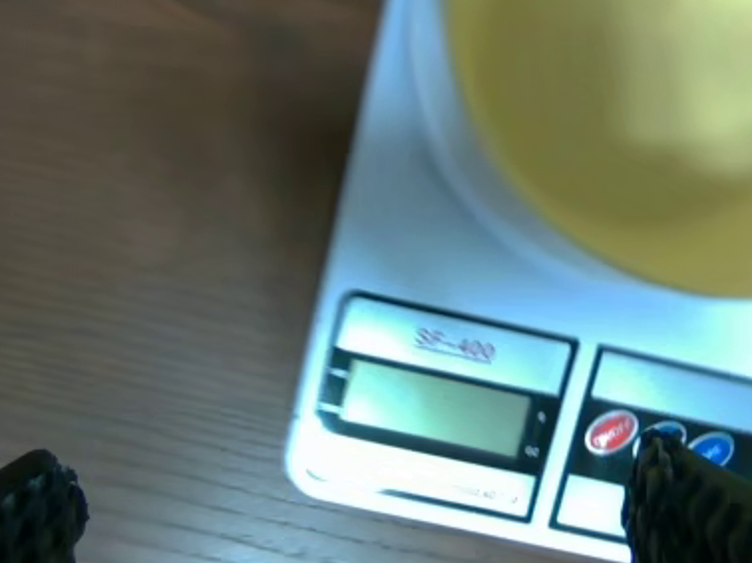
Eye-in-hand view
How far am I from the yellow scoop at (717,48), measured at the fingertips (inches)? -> 5.9 inches
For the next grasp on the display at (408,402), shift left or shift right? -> right
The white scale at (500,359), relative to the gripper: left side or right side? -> right
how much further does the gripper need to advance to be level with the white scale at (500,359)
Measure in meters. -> 0.080 meters
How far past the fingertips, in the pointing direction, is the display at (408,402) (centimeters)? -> 7.5 centimeters
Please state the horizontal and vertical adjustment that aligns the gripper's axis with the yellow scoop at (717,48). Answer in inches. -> 3.8 inches right, 1.9 inches up
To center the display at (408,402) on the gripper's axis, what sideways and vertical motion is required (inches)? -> 0.6 inches right, 1.8 inches down
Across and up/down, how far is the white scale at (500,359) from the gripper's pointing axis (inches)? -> 1.6 inches right, 1.3 inches down
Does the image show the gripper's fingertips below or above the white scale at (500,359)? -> below
